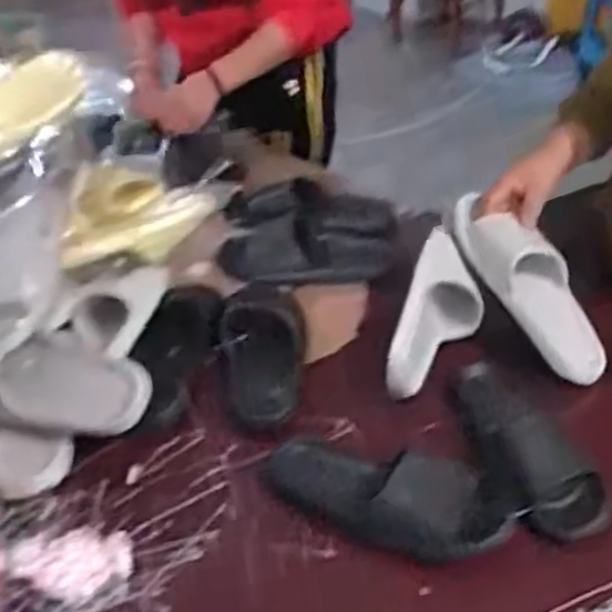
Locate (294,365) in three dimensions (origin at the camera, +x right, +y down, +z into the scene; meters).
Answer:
(-0.014, 0.075, 1.002)

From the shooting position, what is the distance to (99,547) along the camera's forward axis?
0.81 m

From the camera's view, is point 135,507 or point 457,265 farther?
point 457,265

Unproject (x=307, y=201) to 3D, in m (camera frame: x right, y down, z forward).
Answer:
(0.003, -0.165, 1.245)

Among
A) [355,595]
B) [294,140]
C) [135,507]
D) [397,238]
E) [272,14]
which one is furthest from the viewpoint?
[294,140]

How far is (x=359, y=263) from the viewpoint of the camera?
1.17 meters

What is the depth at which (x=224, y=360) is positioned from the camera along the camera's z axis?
1.02 m

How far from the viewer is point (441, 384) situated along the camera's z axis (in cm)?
96.5

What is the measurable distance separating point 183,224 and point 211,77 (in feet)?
1.40

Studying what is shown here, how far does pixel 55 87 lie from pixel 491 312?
2.225ft

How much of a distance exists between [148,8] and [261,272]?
741mm

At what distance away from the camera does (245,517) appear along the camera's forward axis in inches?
32.82

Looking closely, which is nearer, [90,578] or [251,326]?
[90,578]

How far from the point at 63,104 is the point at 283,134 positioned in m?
0.58

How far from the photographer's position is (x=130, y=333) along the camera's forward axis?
3.359ft

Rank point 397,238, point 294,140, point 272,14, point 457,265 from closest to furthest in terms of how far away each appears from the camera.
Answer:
point 457,265 → point 397,238 → point 272,14 → point 294,140

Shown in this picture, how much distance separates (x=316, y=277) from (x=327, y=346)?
0.15 metres

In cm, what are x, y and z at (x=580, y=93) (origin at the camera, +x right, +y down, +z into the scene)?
(39.6, -30.7, 112.5)

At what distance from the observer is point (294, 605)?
0.76 meters

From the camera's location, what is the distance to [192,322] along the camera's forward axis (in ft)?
3.41

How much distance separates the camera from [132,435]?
0.93 meters

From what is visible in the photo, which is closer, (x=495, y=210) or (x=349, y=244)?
(x=495, y=210)

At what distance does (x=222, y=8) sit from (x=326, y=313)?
2.365 ft
